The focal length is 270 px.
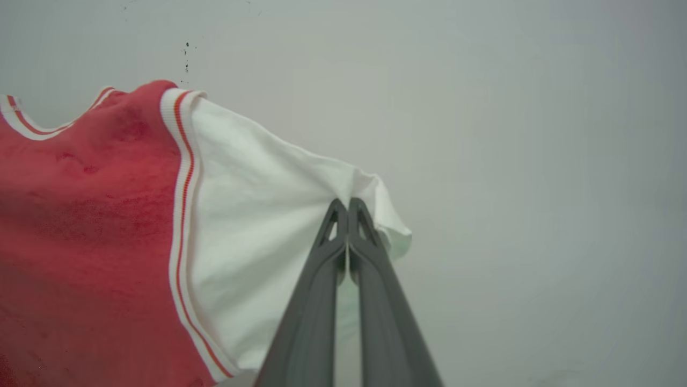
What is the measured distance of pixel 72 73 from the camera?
1.084 feet

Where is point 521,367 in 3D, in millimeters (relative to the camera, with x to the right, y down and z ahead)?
(274, 271, 384)

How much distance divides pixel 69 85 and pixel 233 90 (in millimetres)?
228

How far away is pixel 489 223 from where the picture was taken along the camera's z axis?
0.30 meters

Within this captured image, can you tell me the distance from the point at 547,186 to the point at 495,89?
0.428ft

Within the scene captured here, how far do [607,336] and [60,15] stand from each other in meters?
0.88

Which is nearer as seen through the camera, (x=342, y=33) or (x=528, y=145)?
(x=528, y=145)

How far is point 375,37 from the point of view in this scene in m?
0.29

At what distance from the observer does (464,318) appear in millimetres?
341

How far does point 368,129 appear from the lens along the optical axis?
327 millimetres

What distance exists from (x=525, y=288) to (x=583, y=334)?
5.93 inches

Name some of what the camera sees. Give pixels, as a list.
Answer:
- garment (252, 226)

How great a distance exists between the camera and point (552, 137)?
27.8 centimetres

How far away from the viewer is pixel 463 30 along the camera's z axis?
259mm

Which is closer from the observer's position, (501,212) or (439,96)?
(439,96)

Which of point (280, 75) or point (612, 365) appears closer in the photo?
point (280, 75)

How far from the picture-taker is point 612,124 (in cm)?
26.4

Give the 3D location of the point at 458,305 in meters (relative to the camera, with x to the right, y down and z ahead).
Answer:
(0.151, 0.150, 0.337)
